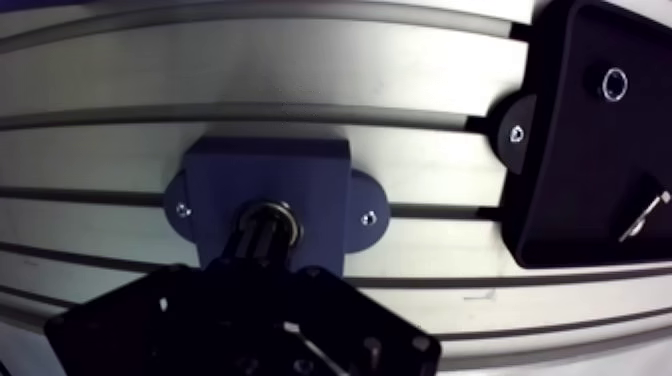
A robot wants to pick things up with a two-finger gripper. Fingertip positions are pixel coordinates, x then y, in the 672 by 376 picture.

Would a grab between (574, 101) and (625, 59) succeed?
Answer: Yes

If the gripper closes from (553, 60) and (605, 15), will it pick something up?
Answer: No

